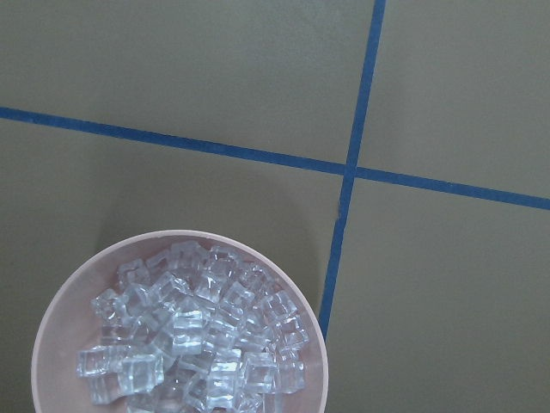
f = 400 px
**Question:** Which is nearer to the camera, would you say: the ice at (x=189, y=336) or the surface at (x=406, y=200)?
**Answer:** The ice at (x=189, y=336).

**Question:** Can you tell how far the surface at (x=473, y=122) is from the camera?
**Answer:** 361 millimetres.

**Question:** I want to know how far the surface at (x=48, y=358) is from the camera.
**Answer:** 278 millimetres.

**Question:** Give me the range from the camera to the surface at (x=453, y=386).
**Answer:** 371 millimetres.

